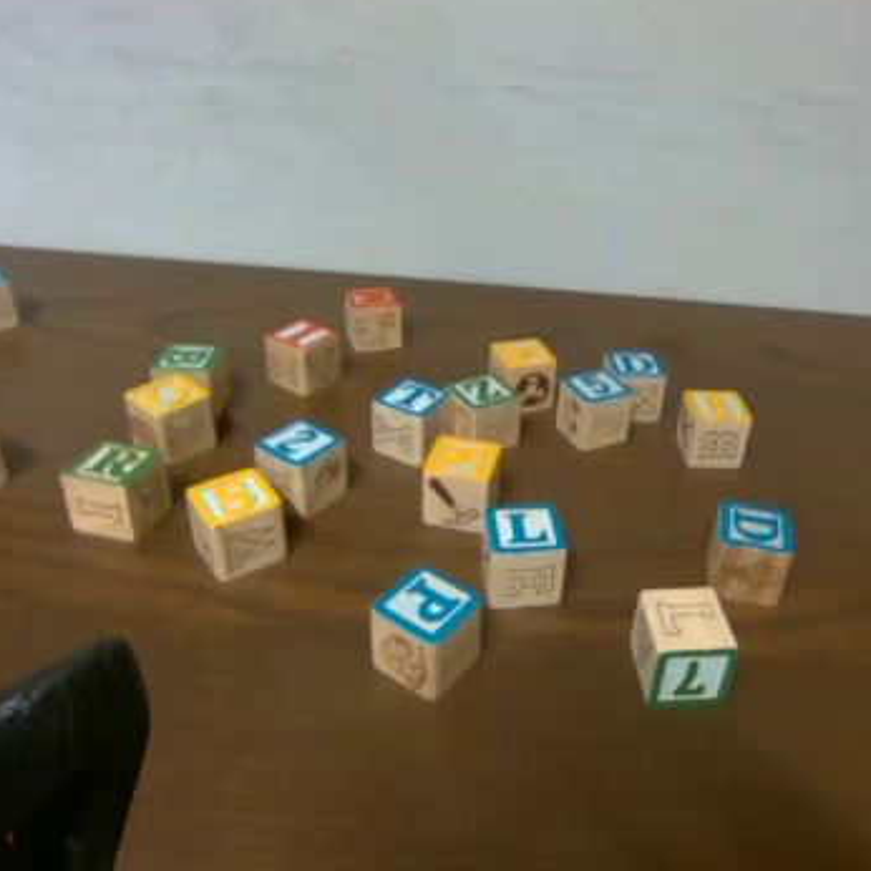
[request] Teleop here, how wide is the blue-edged cube at column 524, row 539 so I can set the jaws?
A. 0.7 inches B. 1.3 inches
[reply] B.
[request] Teleop here, how wide is the block at column 431, row 607 so I can set the jaws?
A. 0.9 inches B. 1.7 inches
[reply] B.
[request] Teleop here, how wide is the yellow-faced cube at column 235, row 504 so I can set the jaws?
A. 1.5 inches B. 0.9 inches
[reply] A.
[request] how far away is the blue-edged cube at column 524, row 539 from the camera in this shot
A. 12.7 inches B. 7.9 inches
[reply] A.
[request] What's the 3D distance the block at column 431, row 607 to the yellow-faced cube at column 235, row 504?
A. 1.9 inches B. 4.0 inches C. 8.2 inches
[reply] B.
[request] In terms of depth, which comes first from the camera: the block at column 431, row 607 or the yellow-faced cube at column 235, row 504?
A. the block B. the yellow-faced cube
[reply] A.
